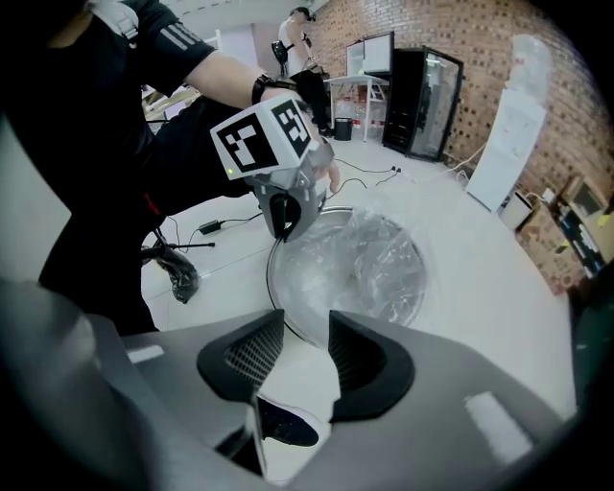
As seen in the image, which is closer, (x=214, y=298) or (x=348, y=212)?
(x=348, y=212)

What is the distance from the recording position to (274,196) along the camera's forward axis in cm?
19.6

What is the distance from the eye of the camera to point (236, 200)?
88.7 cm

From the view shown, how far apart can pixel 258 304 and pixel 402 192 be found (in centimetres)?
98.2

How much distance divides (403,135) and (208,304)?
1.978m

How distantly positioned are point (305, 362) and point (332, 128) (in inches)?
85.33

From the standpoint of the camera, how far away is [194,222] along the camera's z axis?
2.655ft

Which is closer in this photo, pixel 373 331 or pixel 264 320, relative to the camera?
pixel 373 331

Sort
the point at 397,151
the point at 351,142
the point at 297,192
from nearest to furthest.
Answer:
the point at 297,192 → the point at 397,151 → the point at 351,142

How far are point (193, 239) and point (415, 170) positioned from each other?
5.573 ft

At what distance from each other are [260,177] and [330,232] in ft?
0.585

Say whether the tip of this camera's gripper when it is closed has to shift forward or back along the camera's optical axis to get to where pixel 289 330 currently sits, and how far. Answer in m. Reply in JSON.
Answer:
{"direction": "forward", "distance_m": 0.307}

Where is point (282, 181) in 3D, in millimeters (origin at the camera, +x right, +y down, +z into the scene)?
(-26, -60, 141)

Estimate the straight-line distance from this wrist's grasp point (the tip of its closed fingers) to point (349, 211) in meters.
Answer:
0.230

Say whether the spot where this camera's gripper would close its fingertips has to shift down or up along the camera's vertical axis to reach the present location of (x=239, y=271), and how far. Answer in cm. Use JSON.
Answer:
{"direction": "down", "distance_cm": 7.9}

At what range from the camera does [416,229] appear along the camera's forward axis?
0.597 metres

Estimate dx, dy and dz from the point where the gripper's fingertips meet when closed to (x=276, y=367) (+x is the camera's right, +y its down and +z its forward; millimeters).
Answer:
(-84, 326, 236)

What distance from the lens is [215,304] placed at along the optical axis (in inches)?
18.77

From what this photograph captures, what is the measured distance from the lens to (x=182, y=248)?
67.1 cm

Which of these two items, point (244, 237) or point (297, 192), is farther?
point (244, 237)

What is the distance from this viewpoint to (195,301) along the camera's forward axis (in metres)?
0.483

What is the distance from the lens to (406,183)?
0.850 m

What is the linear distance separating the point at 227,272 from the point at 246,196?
557mm

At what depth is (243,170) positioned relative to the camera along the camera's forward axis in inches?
5.49

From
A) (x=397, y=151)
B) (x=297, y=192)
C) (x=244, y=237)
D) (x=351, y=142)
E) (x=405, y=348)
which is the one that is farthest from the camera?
(x=351, y=142)

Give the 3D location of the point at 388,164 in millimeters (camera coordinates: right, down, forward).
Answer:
(677, -639, 1045)

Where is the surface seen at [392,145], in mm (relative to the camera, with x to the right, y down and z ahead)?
(916, -1021, 1257)
